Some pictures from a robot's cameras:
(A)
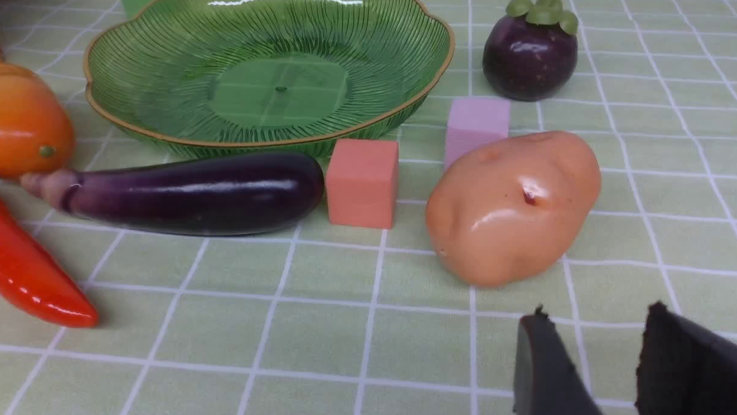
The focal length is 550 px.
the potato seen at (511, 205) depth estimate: 228 mm.
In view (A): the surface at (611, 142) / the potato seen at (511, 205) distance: 155 mm.
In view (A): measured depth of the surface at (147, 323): 258 mm.
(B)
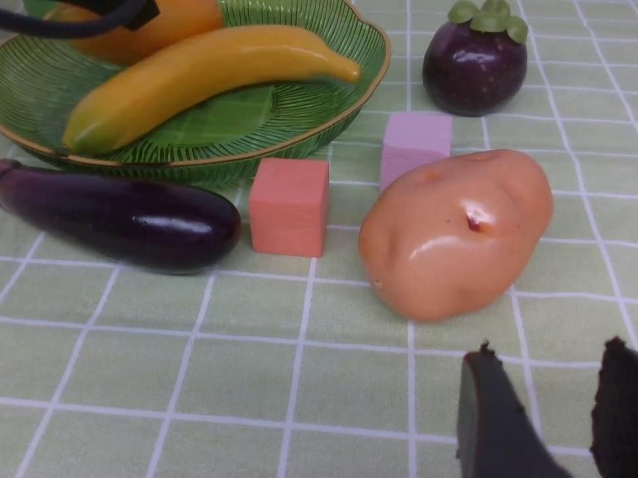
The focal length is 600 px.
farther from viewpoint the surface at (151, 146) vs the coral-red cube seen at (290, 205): The surface at (151, 146).
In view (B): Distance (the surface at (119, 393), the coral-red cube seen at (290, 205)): 106 mm.
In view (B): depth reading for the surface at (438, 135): 309 mm.
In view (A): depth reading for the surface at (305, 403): 225 mm.
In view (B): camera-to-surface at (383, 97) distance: 404 mm.
